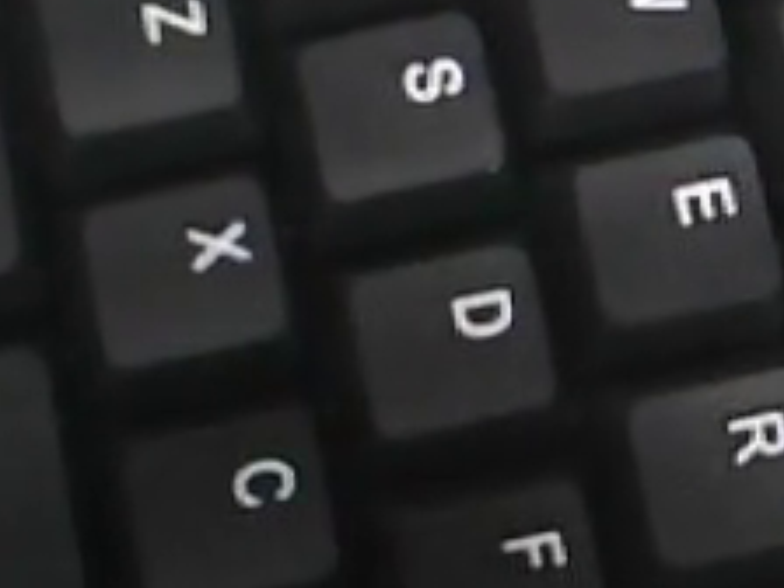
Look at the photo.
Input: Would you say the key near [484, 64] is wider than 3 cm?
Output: no
